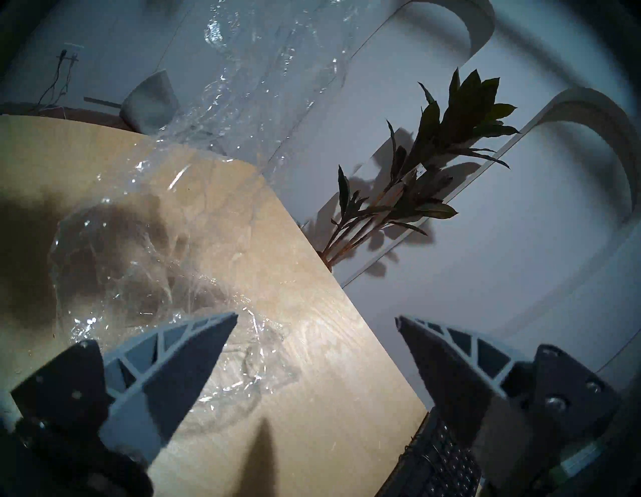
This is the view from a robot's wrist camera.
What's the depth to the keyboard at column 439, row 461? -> Depth: 24.9 cm.
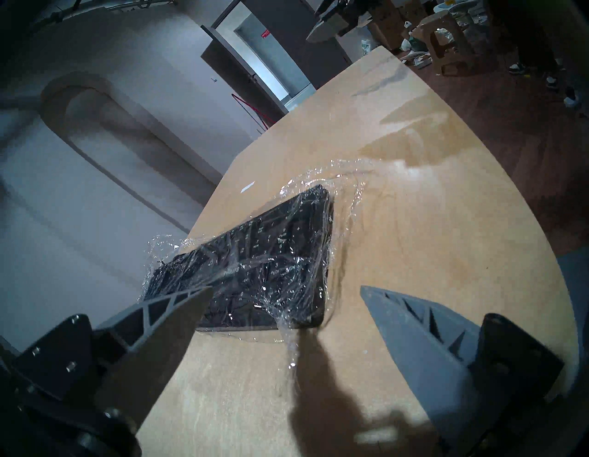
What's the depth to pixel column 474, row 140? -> Depth: 15.3 cm.
